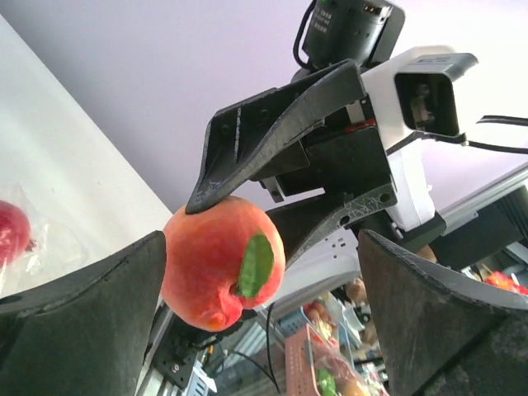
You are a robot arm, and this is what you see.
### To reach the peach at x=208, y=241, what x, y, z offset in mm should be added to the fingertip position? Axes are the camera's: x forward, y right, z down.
(6, -26, 2)

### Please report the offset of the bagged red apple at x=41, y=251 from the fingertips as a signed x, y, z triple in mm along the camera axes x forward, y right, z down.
(256, -285, 49)

